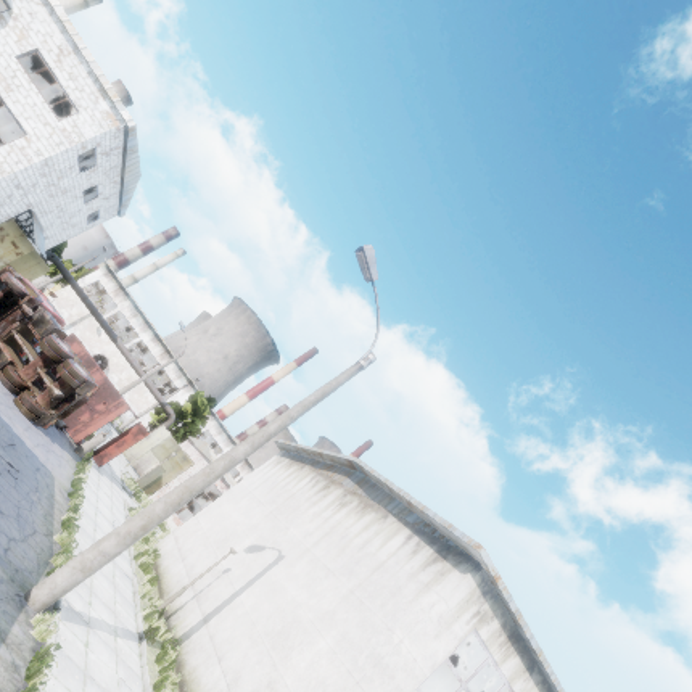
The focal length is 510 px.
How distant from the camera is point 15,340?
77.7ft

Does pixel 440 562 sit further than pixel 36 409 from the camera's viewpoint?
No

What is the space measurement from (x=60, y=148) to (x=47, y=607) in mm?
22483

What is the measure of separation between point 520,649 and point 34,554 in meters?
12.4

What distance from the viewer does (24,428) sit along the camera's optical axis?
63.8ft

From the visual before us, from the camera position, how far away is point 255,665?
12.9 metres

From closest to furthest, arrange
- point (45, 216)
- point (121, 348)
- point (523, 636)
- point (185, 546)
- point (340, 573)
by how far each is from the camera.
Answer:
1. point (523, 636)
2. point (340, 573)
3. point (185, 546)
4. point (45, 216)
5. point (121, 348)

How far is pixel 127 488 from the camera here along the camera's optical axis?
104 ft

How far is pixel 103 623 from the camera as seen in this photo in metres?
12.3

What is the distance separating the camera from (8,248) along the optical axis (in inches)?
1253

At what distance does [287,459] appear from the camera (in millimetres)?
25482

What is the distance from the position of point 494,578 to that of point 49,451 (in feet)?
57.5

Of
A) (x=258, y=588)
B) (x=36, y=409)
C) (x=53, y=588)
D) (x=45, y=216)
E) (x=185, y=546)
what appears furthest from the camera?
(x=45, y=216)

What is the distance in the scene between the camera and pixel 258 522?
20.7m

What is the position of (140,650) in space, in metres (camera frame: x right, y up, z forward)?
(-5.52, -8.23, 13.12)

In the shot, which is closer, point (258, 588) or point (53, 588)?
point (53, 588)

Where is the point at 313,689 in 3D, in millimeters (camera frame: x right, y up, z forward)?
(-776, -8072, 11169)

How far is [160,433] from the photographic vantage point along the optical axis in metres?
43.1

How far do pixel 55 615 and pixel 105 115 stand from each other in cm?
2408

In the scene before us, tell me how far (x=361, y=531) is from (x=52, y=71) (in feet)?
82.0

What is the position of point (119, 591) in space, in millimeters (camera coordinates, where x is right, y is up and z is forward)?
(-7002, -7662, 15385)

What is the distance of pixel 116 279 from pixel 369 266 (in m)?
58.8
